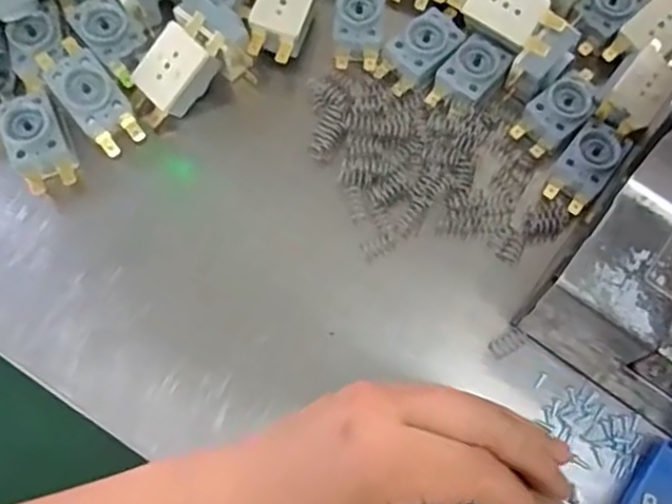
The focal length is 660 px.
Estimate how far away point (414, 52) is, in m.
0.346
